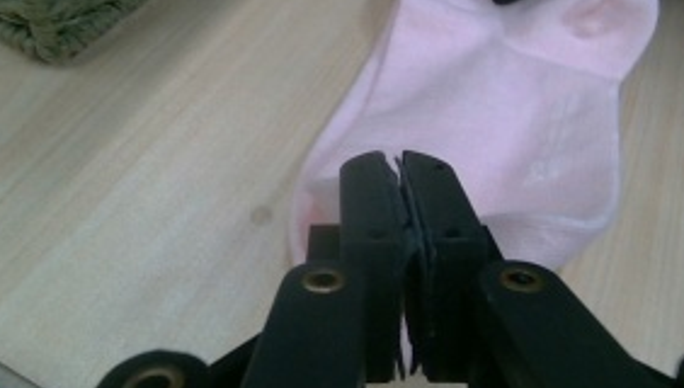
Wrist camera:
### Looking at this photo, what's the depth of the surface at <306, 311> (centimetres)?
Along the camera's viewing axis, the surface at <306, 311> is 6.6 cm out.

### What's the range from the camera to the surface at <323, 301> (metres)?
The camera sees the surface at <323, 301> at a depth of 0.068 m.

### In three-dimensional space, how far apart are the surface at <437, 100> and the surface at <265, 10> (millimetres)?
The distance of the surface at <437, 100> from the surface at <265, 10> is about 71 mm.

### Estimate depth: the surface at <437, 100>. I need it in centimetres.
The surface at <437, 100> appears at a camera distance of 17.8 cm.

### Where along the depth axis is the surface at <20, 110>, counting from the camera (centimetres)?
The depth of the surface at <20, 110> is 14.8 cm.

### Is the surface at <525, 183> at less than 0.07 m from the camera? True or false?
False.

